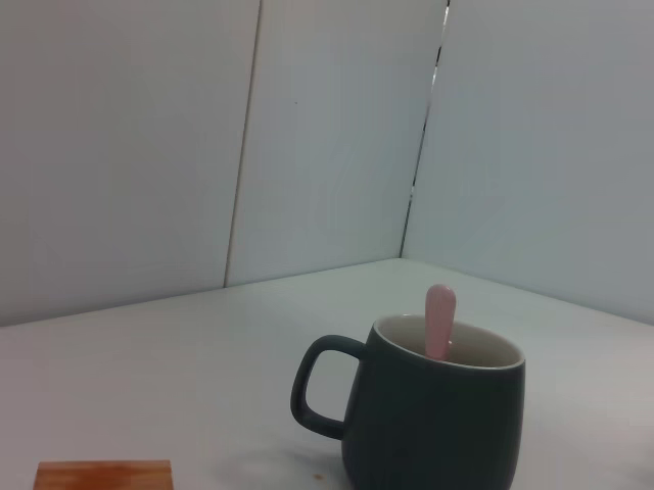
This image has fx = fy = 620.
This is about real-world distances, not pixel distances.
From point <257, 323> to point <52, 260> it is 7.4 inches.
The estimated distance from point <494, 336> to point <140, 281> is 14.1 inches.
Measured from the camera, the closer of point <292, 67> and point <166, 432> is point <166, 432>.
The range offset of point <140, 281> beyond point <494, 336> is 9.4 inches.
